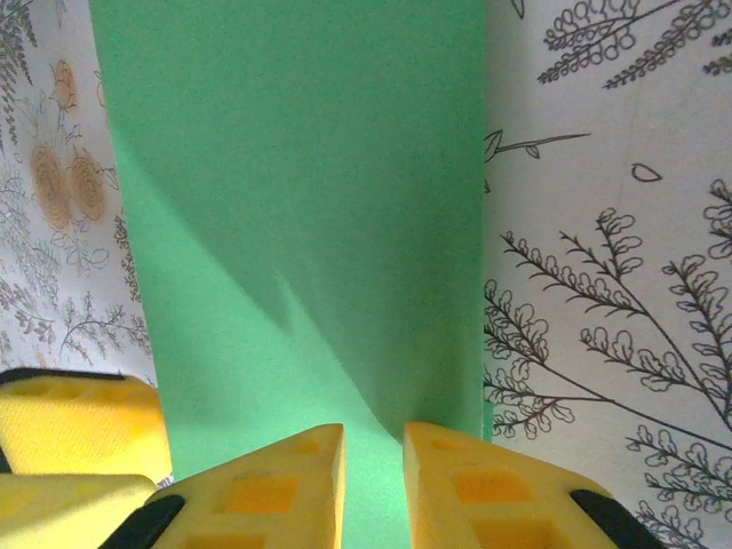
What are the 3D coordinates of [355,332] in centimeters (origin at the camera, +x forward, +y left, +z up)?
(10.1, 0.3, -1.3)

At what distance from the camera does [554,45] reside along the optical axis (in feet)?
0.233

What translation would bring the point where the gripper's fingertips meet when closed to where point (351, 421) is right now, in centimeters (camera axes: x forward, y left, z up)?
(1.4, 0.5, 0.0)

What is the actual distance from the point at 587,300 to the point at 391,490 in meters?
0.065

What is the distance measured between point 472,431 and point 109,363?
0.197 m

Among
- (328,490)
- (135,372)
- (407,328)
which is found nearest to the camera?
(328,490)

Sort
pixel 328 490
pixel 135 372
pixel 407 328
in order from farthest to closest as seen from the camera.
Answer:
pixel 135 372 > pixel 407 328 > pixel 328 490

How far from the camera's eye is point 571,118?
2.84 inches

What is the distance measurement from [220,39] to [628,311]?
0.100 metres

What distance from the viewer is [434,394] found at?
9.5 centimetres

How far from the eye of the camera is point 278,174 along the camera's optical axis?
101 mm

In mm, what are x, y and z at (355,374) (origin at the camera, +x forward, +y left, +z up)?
(104, 3, -23)

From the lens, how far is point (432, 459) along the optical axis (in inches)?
2.87

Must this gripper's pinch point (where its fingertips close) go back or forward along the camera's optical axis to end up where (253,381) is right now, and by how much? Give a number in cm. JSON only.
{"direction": "forward", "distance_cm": 2.6}

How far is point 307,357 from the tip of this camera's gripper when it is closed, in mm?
27

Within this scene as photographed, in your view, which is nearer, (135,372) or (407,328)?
(407,328)

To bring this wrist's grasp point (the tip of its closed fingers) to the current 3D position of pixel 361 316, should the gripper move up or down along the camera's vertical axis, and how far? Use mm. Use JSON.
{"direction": "up", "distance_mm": 26}

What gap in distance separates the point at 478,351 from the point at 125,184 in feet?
0.338

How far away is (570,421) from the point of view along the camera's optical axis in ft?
0.279

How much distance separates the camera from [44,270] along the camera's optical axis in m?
0.244

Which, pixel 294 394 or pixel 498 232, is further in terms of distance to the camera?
pixel 294 394

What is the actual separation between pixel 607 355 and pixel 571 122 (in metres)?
0.040

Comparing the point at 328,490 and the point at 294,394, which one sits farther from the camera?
the point at 294,394

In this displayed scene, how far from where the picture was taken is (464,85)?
79 mm

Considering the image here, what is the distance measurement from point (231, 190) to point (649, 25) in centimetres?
8.7

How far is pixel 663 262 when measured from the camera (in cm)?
6.9

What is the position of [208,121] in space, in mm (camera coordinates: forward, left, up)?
(106, 38, 36)
